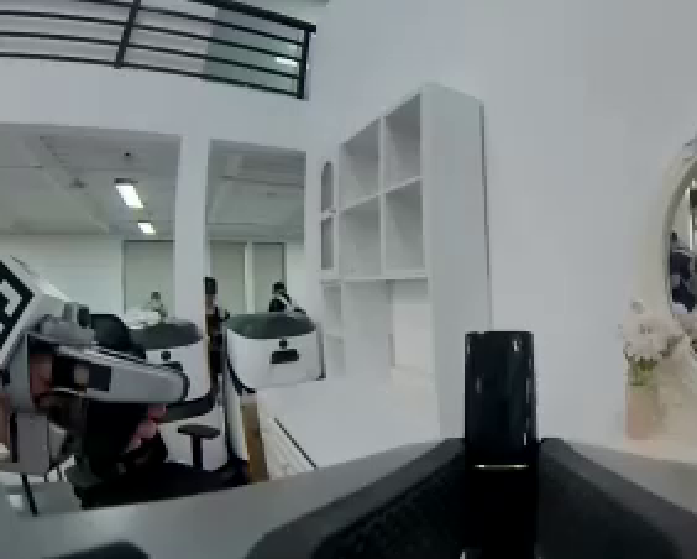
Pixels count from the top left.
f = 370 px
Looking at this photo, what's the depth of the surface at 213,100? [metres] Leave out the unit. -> 2.92
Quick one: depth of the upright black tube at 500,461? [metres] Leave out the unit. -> 0.09
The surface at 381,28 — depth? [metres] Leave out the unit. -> 2.02
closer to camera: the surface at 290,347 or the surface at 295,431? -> surface at 295,431
